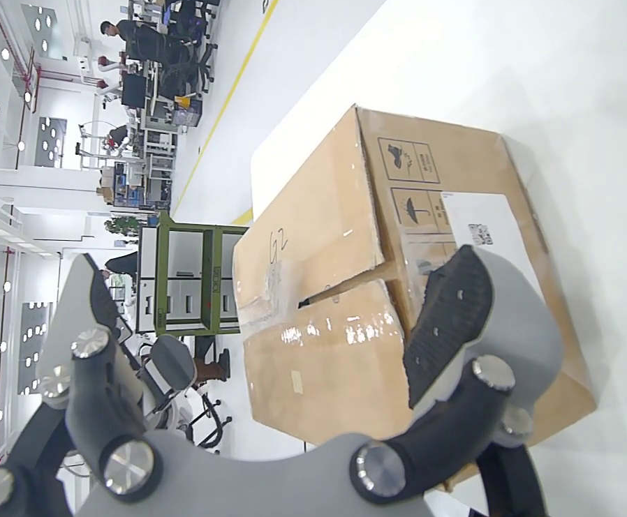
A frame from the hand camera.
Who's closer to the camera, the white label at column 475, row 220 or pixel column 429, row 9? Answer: the white label at column 475, row 220
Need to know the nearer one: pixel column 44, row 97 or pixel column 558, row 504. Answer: pixel column 558, row 504
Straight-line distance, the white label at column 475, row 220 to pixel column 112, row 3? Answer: 6.113 m
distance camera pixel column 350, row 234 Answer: 0.237 m
